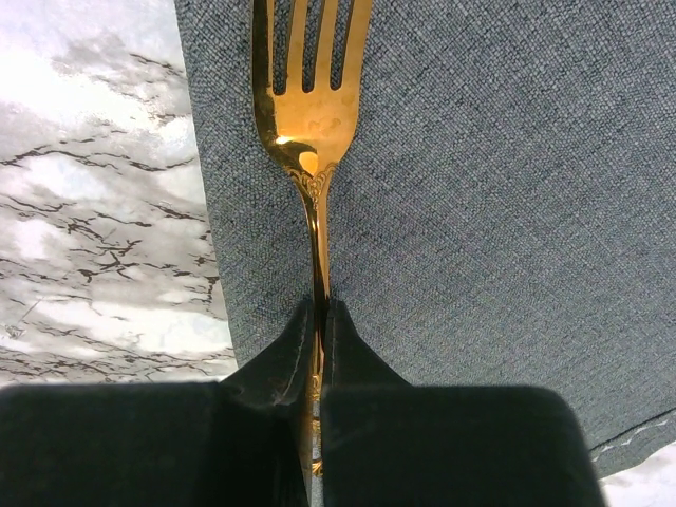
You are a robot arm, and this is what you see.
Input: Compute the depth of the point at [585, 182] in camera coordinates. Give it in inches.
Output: 5.3 in
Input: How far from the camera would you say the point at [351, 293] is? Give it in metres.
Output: 0.152 m
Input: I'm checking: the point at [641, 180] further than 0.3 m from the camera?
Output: nope
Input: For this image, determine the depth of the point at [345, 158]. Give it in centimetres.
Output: 12.2 cm
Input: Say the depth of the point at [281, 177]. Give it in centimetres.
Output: 12.3 cm
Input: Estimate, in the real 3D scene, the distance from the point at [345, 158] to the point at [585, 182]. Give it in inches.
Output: 3.1 in
